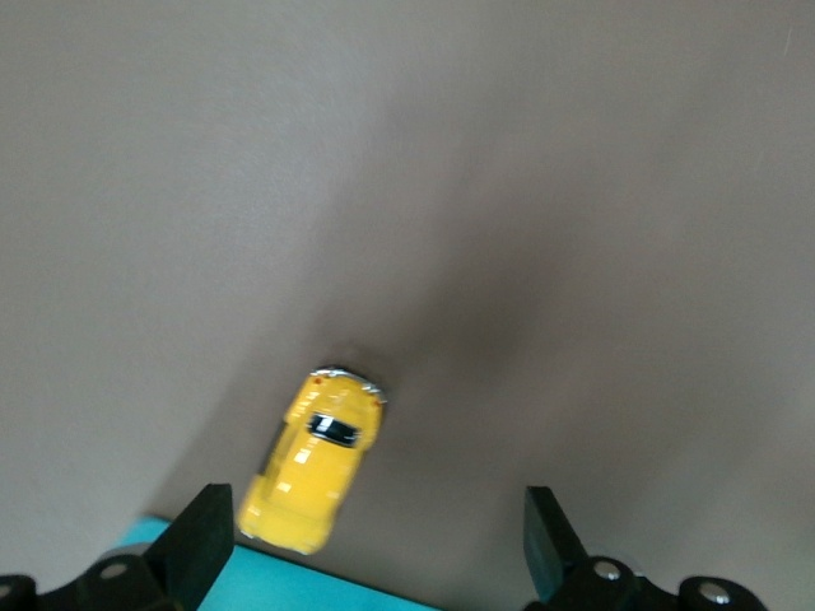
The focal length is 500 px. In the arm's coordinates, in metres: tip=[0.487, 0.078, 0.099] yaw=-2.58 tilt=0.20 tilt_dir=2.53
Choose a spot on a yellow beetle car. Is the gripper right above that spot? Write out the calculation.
Yellow beetle car: pixel (293, 499)
Going straight down, the gripper lands at: (375, 370)
Error right in the image ≈ -0.045 m
Error up in the image ≈ -0.055 m
Image right, in the arm's axes = (cos(yaw), sin(yaw)) = (cos(-2.58), sin(-2.58)) = (-0.846, -0.533)
Image up, in the arm's axes = (-sin(yaw), cos(yaw)) = (0.533, -0.846)
Move = error right × image right + error up × image up = -0.045 × (-0.846, -0.533) + (-0.055) × (0.533, -0.846) = (0.009, 0.071) m
Target = tip + move = (0.487, 0.078) + (0.009, 0.071) = (0.496, 0.149) m
Distance to move = √(0.009² + 0.071²) = 0.072 m
Lined up (within 0.02 m)? 0.072 ≥ 0.02, so no
